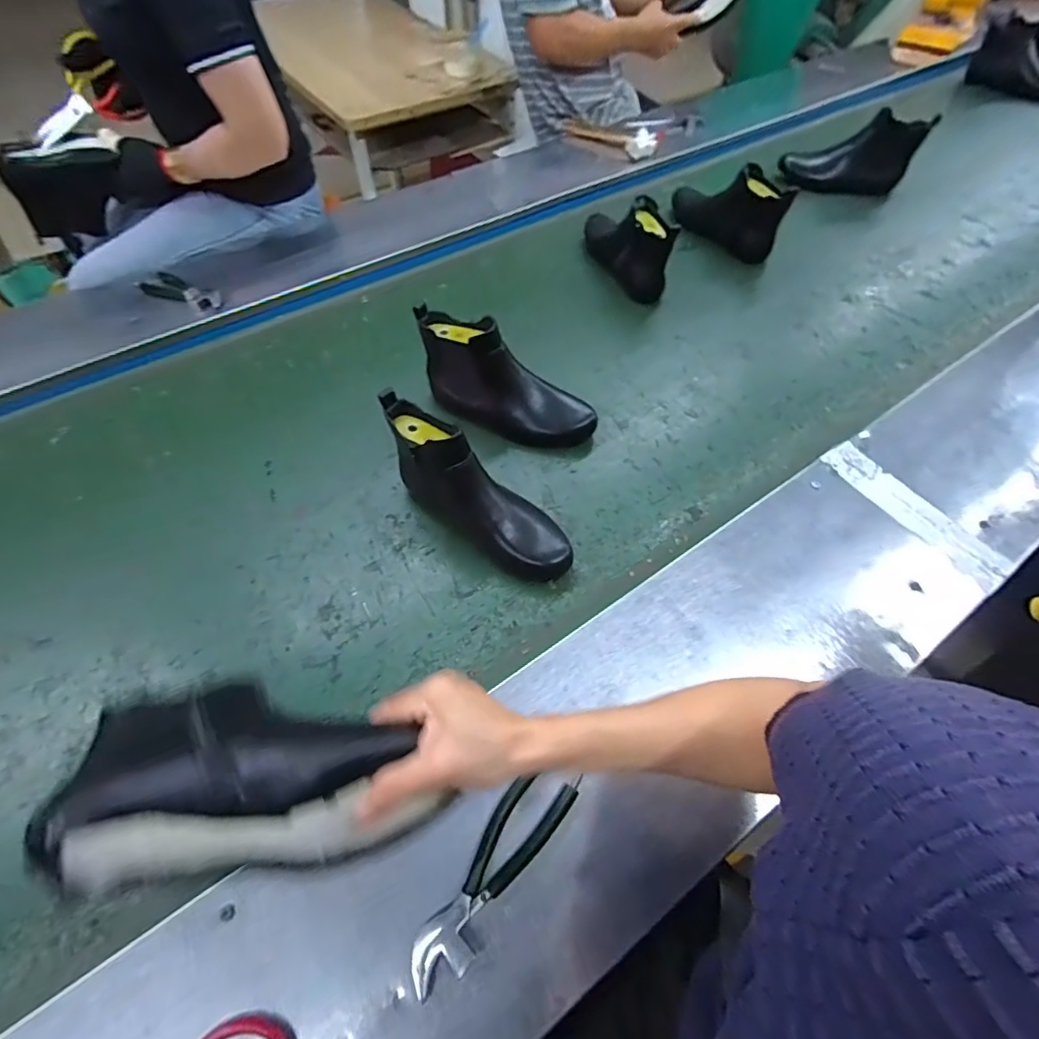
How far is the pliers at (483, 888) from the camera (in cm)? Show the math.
Edge pixels: (565, 782), (423, 1003)
Physical size across the line of sight ≈ 21.5 cm
Size in pixels = √((565 - 423)² + (1003 - 782)²) = 263 px
Focal length ≈ 520 px
Depth = focal length × physical size / size in pixels = 520 × 21.5 / 263 = 42.5 cm
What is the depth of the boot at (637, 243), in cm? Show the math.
Edge pixels: (587, 218), (661, 295)
Physical size across the line of sight ≈ 19.2 cm
Size in pixels = √((661 - 587)² + (295 - 218)²) = 107 px
Depth = focal length × physical size / size in pixels = 520 × 19.2 / 107 = 93.3 cm
